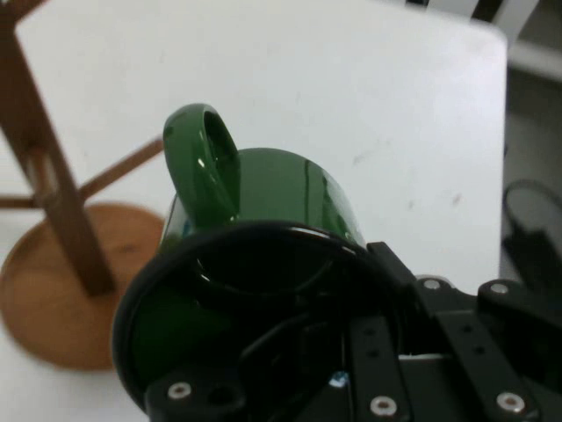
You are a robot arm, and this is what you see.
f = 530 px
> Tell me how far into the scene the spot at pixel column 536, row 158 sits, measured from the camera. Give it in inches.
62.9 inches.
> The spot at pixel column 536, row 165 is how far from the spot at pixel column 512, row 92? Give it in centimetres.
29.8 centimetres.
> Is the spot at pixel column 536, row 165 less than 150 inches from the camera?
Yes.
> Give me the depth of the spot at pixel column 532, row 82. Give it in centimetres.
178.6 centimetres.
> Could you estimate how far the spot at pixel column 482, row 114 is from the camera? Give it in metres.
0.611 metres.
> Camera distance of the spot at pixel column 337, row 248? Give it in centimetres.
14.2 centimetres.
